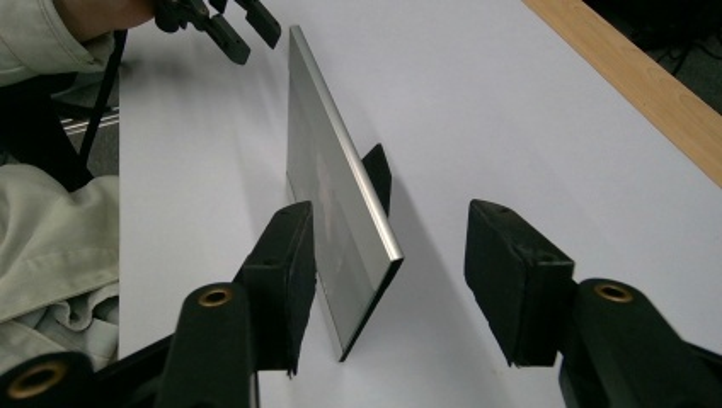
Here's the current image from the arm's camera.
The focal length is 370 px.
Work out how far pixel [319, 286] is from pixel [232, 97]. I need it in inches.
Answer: 9.5 inches.
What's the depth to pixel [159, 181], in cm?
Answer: 35.2 centimeters.
